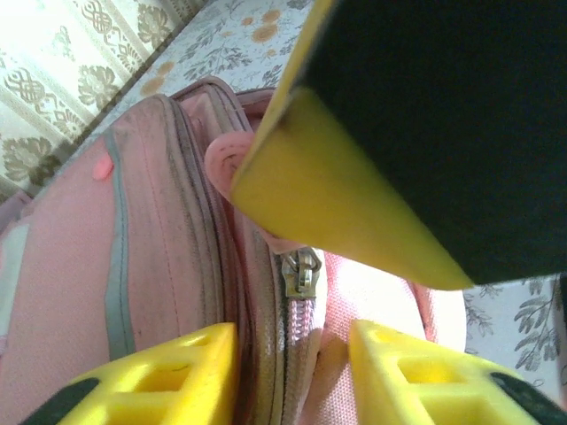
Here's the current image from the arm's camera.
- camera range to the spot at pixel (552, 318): 213 mm.
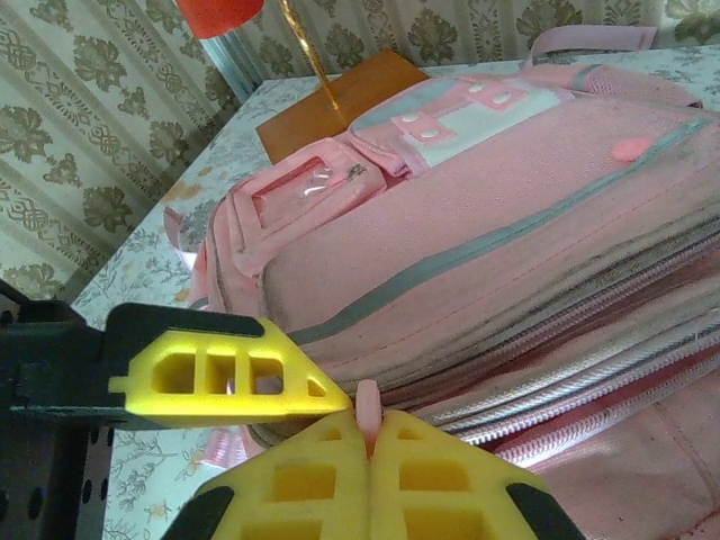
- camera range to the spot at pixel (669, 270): 132 mm.
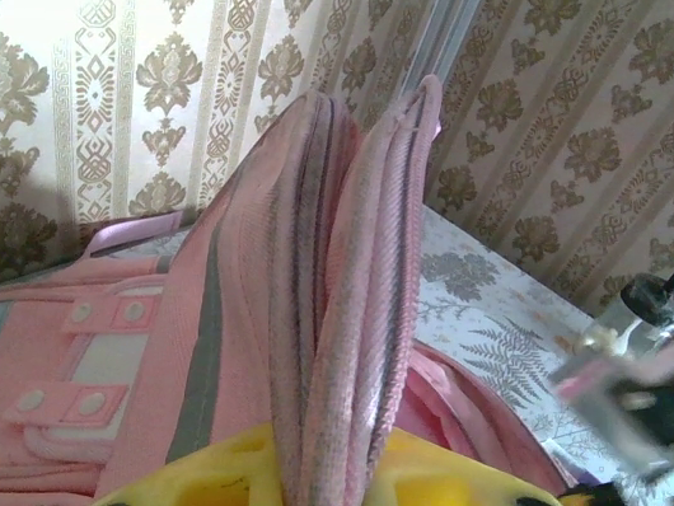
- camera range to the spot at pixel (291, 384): 72 mm.
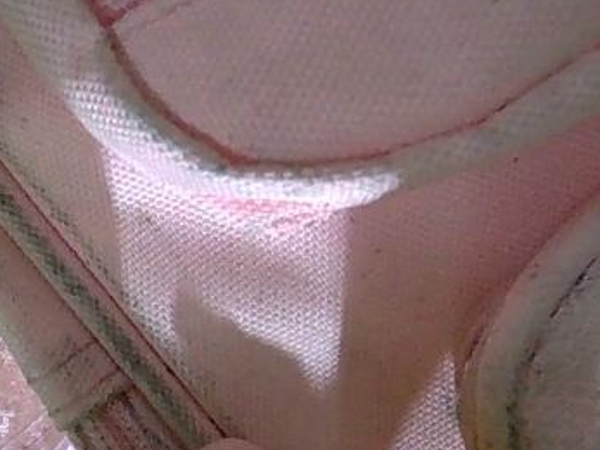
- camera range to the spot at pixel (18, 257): 88 mm.
